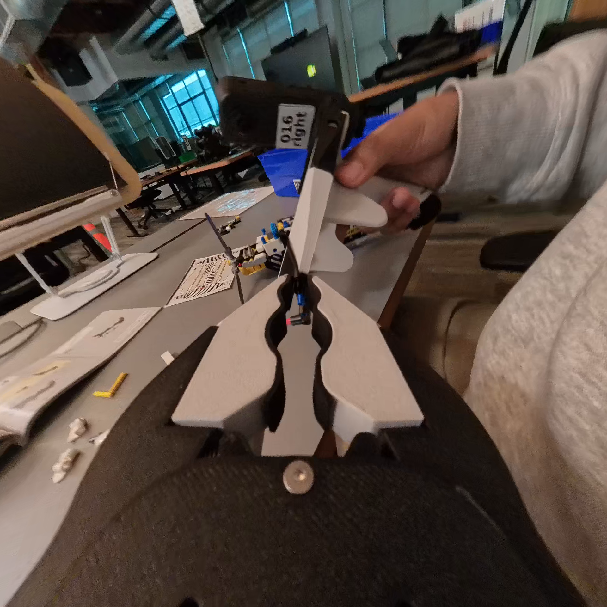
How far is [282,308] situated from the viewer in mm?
107

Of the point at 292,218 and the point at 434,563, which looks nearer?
the point at 434,563

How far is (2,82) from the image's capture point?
0.417m

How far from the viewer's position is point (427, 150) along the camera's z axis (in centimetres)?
19.3

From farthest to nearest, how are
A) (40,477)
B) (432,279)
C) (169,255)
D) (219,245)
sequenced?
(432,279) > (169,255) > (219,245) > (40,477)

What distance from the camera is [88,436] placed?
219mm

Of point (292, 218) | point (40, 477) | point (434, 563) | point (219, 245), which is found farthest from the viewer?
point (219, 245)

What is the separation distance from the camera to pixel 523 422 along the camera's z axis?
0.131 metres

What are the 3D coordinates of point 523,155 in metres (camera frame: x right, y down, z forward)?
(0.163, -0.110, 0.189)

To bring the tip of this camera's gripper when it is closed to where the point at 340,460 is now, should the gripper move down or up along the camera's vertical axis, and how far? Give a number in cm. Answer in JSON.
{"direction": "down", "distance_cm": 4.7}

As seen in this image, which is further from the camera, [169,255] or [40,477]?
[169,255]

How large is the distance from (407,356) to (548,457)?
90mm

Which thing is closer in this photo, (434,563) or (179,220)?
(434,563)

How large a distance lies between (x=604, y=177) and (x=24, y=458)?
51.8 cm

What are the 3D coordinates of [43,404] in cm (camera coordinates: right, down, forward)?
(-24.9, 9.7, 24.3)

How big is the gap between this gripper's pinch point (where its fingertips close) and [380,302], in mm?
123

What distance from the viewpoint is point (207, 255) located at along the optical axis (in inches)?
19.24

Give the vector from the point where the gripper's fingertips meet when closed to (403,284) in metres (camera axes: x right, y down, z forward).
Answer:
(0.112, -0.007, 0.133)

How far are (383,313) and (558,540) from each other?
164 millimetres

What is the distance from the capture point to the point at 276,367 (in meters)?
0.078

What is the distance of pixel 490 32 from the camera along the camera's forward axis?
1.598m

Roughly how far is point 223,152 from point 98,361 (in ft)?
9.084

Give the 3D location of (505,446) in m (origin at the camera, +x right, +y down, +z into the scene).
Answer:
(0.104, 0.073, 0.131)

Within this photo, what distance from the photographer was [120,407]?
23.6cm

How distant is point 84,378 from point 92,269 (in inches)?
18.95

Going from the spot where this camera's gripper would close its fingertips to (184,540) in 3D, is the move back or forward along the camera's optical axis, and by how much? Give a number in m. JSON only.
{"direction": "back", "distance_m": 0.110}

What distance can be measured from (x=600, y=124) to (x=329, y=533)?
0.286 m
